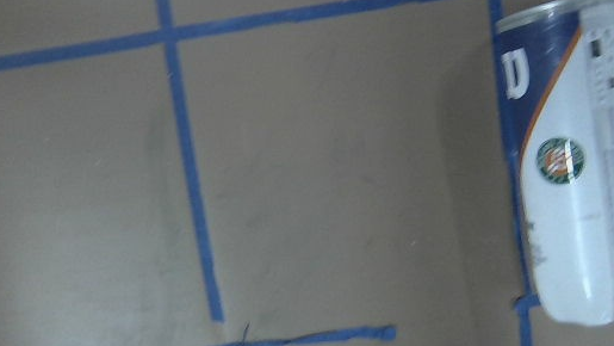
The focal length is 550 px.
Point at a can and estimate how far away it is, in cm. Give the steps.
Position in the image: (568, 118)
Edges: (555, 1), (591, 324)
Size in pixels = sqrt((591 - 555)**2 + (324 - 1)**2) = 325 px
Actual size ~ 21.4 cm
Distance = focal length * actual size / size in pixels = 550 * 21.4 / 325 = 36.2 cm
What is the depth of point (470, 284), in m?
0.437
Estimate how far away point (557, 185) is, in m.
0.366
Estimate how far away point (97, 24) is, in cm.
39.8
